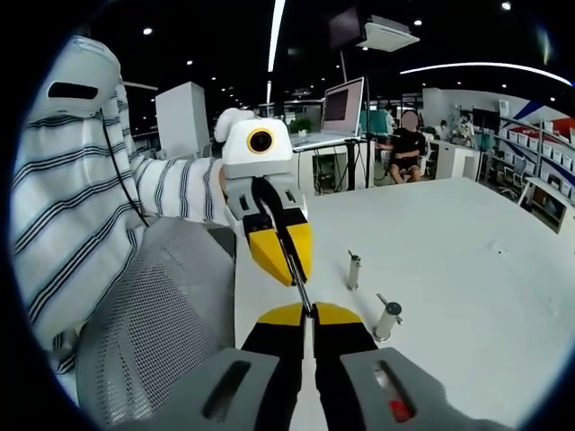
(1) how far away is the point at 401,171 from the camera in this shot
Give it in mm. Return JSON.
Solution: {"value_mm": 1955}
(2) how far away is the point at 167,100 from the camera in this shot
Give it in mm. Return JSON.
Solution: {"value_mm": 2846}
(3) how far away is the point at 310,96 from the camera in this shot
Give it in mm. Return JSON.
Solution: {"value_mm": 4655}
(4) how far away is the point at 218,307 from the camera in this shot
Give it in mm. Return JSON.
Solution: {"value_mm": 265}
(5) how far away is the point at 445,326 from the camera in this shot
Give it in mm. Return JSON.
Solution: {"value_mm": 182}
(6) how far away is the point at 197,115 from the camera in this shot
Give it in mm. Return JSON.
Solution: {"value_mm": 3550}
